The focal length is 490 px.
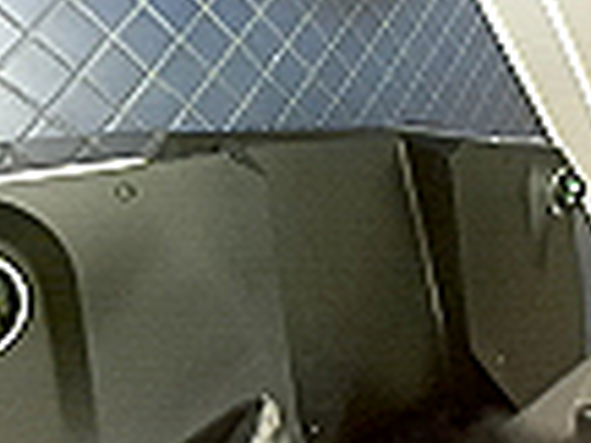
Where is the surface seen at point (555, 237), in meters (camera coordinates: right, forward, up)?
(0.283, 0.516, -0.018)

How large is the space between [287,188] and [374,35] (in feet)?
1.46

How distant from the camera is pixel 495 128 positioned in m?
0.93

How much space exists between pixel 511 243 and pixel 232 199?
0.30 meters

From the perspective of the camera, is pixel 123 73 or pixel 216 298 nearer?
pixel 216 298

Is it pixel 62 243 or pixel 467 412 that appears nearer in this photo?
pixel 62 243

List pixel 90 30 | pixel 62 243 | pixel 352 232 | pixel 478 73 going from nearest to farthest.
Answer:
pixel 62 243, pixel 352 232, pixel 90 30, pixel 478 73

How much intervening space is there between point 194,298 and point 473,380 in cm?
28.2

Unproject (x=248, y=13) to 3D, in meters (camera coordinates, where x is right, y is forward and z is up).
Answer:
(-0.057, 0.624, 0.260)

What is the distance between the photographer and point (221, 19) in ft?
1.98

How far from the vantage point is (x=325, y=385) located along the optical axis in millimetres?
378

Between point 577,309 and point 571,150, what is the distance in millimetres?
633

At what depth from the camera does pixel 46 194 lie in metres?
0.26

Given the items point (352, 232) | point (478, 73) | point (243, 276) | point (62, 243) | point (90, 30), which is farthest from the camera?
point (478, 73)

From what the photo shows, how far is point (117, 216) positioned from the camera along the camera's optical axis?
27.9 centimetres

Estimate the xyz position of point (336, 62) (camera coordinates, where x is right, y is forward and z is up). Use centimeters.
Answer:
(5.9, 70.4, 22.7)

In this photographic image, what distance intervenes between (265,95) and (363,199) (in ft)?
0.89

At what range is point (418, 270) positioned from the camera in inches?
17.74

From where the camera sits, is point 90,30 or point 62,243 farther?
point 90,30

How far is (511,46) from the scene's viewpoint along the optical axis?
0.93 metres

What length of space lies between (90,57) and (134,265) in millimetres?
335

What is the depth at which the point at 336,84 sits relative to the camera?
70.7cm

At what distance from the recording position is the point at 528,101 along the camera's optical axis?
99.4 cm
